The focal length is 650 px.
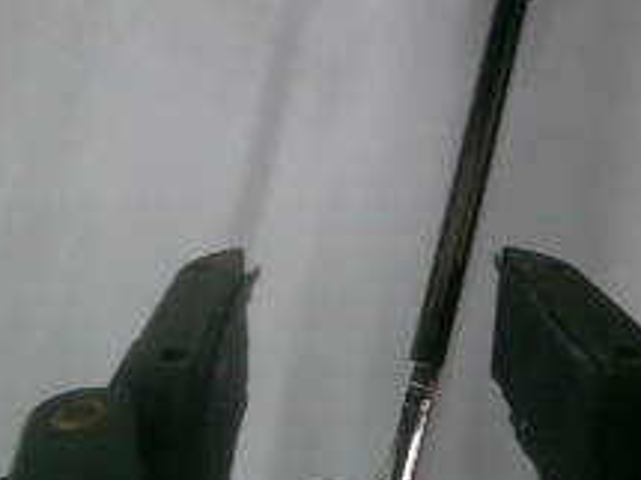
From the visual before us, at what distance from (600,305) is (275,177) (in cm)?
10.6

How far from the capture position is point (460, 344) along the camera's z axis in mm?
171

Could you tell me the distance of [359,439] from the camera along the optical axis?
0.540ft

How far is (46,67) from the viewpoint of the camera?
0.173 metres

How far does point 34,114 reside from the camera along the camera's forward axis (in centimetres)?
17.1

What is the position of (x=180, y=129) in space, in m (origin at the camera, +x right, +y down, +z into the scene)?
(-0.038, -0.030, 0.174)

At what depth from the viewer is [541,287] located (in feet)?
0.296

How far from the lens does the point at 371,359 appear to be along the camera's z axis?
0.169 metres

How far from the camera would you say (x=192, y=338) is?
3.08 inches

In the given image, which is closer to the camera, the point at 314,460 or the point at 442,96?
the point at 314,460

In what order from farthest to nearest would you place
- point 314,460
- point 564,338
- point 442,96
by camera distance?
point 442,96 → point 314,460 → point 564,338

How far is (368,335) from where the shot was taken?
6.68 inches

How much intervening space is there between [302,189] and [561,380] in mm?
106

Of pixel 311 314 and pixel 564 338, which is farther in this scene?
pixel 311 314

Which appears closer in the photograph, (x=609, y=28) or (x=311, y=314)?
(x=311, y=314)

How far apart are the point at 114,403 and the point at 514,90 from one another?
153mm

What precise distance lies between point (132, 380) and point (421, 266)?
4.48 inches

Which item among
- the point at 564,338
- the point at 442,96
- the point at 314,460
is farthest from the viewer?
the point at 442,96

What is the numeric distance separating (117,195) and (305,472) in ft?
0.284

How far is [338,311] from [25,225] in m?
0.084

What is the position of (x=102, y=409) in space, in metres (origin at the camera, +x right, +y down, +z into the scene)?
(-0.023, 0.018, 0.067)

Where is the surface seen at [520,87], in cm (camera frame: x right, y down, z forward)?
(5.7, -4.3, 18.6)

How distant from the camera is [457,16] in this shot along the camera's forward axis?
189 mm
